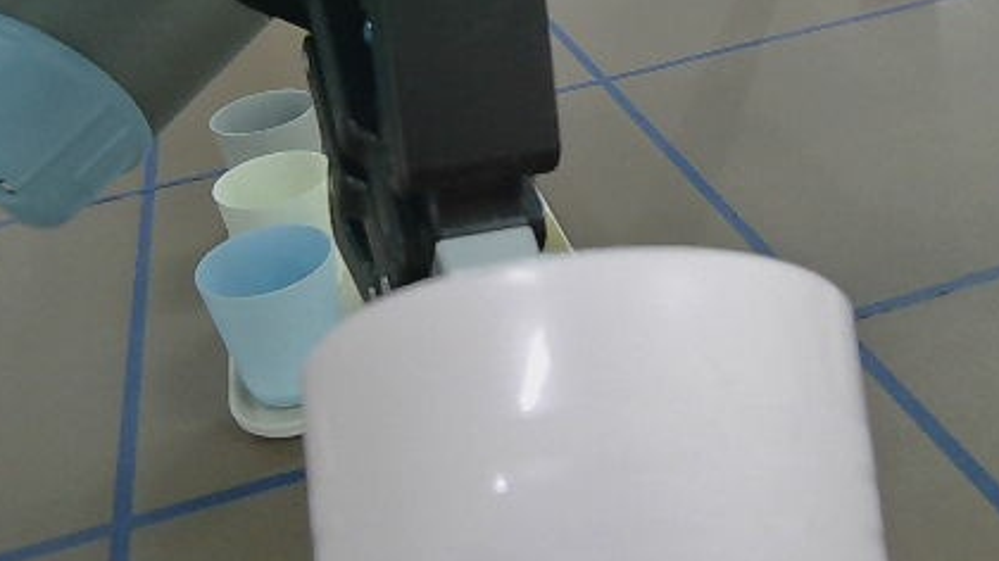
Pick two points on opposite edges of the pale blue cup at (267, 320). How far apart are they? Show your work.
Physical size ≈ 6.6 cm
Edge pixels: (225, 341), (337, 287)
Size in the image = sqrt((337 - 225)^2 + (341 - 287)^2) = 124 px
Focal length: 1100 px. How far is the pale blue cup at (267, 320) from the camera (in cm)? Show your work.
Depth = focal length * physical size / size in the image = 1100 * 6.6 / 124 = 58.5 cm
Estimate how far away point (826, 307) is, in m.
0.155
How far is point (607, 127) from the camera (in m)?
0.891
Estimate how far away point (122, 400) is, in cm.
65.7
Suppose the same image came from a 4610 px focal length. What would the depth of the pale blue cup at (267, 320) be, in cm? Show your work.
Depth = focal length * physical size / size in the image = 4610 * 6.6 / 124 = 245.4 cm
